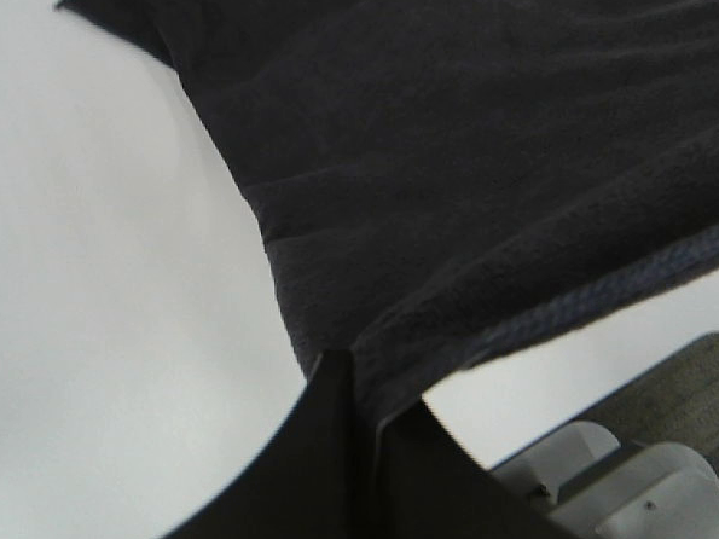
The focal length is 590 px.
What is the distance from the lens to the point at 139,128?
0.429 m

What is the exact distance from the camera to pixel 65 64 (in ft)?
1.393

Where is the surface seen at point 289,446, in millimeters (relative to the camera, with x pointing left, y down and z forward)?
(10, 24, 83)

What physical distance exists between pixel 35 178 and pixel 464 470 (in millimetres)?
421

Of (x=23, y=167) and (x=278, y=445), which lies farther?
(x=23, y=167)

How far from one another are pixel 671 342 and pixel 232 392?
348 mm

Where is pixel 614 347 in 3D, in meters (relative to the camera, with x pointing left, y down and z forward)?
(-0.202, 0.061, 0.482)

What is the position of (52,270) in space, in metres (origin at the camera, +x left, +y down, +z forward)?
(0.209, 0.000, 0.409)

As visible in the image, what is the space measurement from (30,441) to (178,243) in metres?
0.158

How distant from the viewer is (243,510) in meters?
0.068

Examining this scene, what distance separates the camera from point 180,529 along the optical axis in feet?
0.210

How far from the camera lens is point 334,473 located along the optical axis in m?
0.077

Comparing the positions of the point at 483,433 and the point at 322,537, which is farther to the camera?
the point at 483,433

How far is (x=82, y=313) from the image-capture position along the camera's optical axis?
0.409 meters

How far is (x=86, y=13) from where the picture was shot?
0.428 m

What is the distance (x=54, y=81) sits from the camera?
1.384 feet

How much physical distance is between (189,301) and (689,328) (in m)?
0.396

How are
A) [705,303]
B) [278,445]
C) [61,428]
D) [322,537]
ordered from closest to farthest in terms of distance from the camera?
[322,537] → [278,445] → [61,428] → [705,303]

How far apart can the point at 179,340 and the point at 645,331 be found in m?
0.362

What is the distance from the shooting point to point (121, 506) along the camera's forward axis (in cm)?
40.2

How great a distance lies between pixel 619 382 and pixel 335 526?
0.468 meters

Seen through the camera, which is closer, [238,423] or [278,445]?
[278,445]

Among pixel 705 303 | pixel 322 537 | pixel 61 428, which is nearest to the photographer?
pixel 322 537
